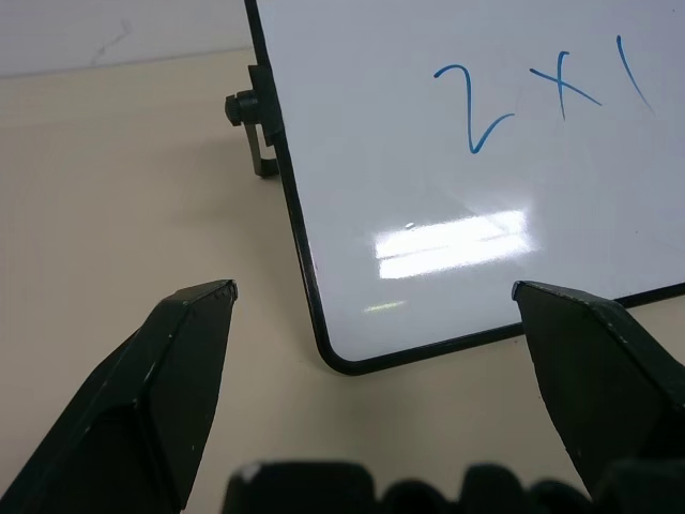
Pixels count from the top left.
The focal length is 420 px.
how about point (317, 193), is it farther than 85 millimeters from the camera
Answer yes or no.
Yes.

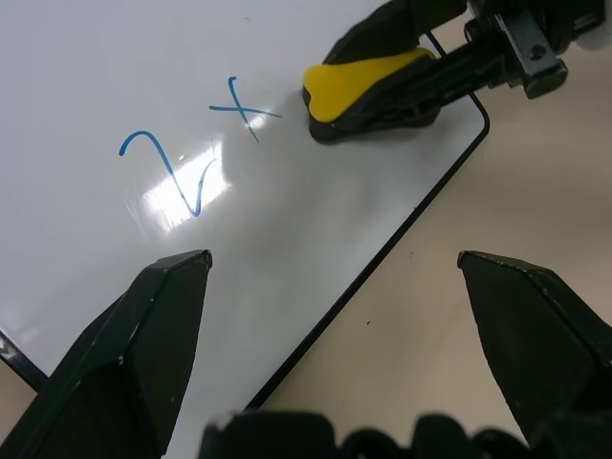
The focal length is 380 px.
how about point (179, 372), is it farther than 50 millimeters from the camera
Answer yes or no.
Yes.

